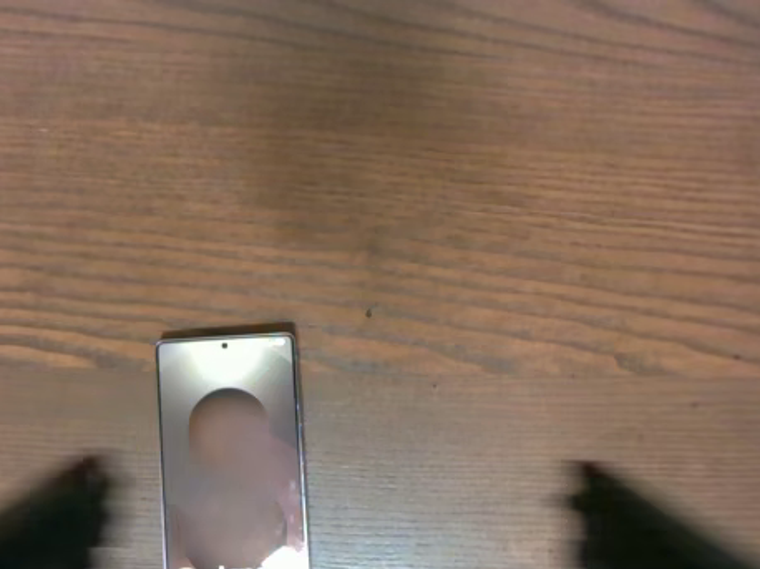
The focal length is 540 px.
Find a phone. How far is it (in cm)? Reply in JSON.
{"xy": [233, 438], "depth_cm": 29.3}
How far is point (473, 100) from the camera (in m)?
0.322
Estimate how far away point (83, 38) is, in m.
0.312
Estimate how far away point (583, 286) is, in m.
0.318
